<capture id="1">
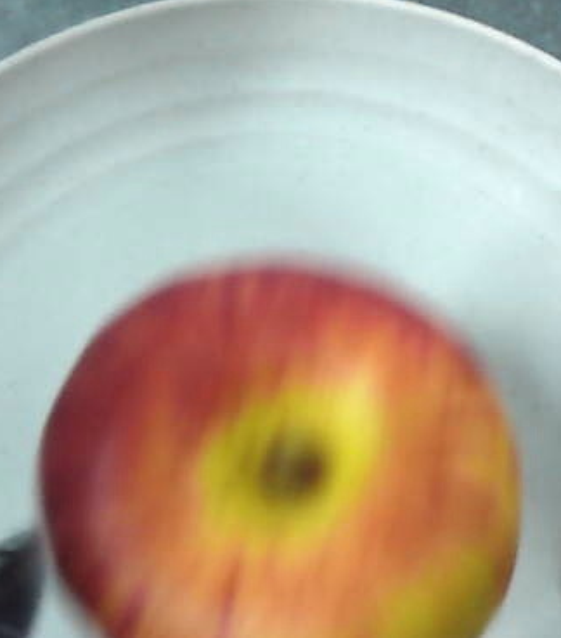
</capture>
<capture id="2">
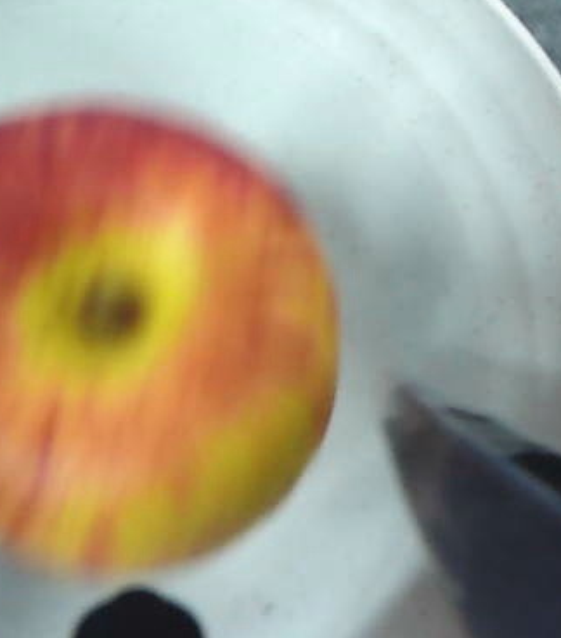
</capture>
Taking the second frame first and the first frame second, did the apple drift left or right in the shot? Right
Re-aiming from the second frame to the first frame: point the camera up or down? Up
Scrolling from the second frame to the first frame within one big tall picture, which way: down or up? Up
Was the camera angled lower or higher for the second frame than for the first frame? Lower
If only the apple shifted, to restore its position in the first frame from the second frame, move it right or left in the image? Right
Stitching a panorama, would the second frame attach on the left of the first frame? No
